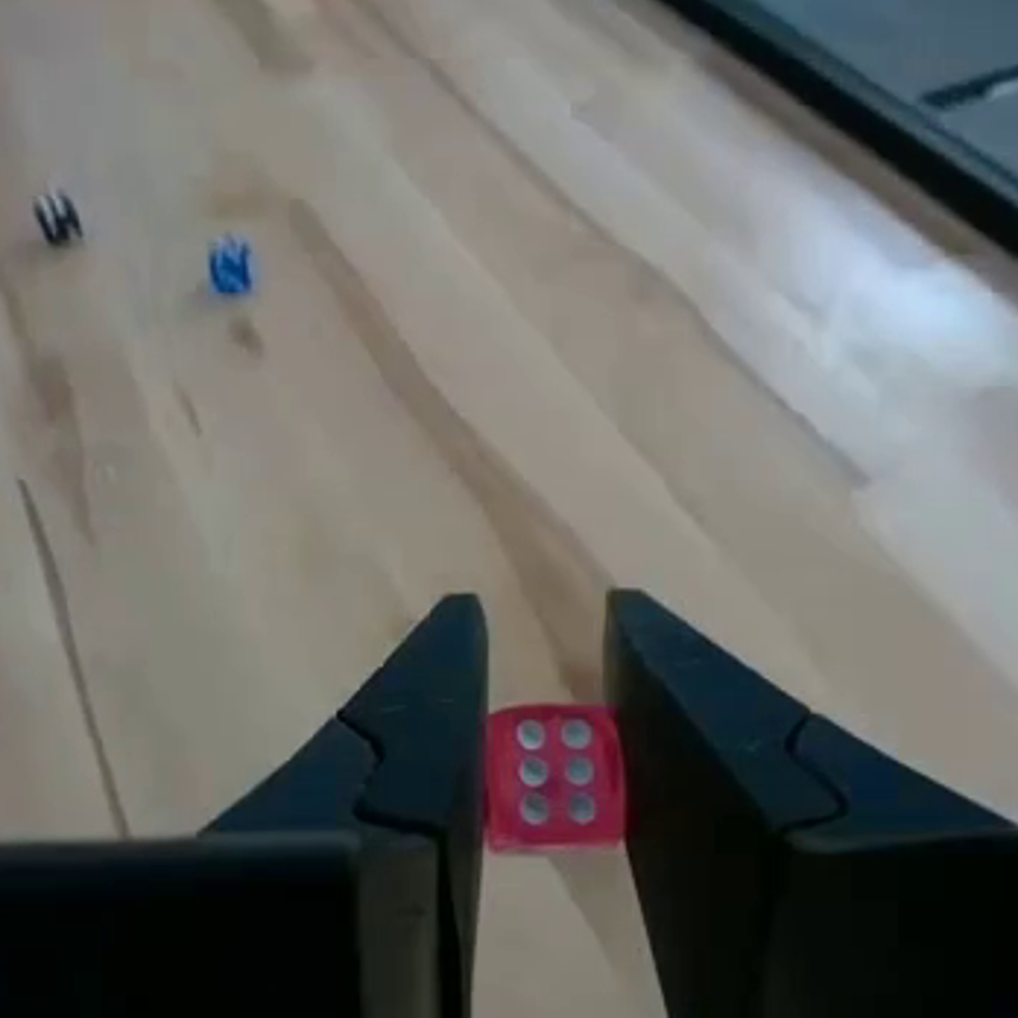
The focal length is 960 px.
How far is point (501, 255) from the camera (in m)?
0.363
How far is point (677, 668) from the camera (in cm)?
8.4
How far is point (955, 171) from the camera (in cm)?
37.9
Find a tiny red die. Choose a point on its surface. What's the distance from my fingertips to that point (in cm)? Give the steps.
Where the fingertips would meet: at (562, 649), depth ≈ 10.9 cm
Tiny red die: at (548, 776), depth ≈ 9.8 cm
Forward = object depth - fingertip depth = 9.8 - 10.9 = -1.1 cm
Right of the fingertips ≈ -0.3 cm
Down from the fingertips ≈ 1.1 cm
Total distance = sqrt(forward^2 + right^2 + down^2) = sqrt((-1.1)^2 + (-0.3)^2 + 1.1^2) = 1.6 cm
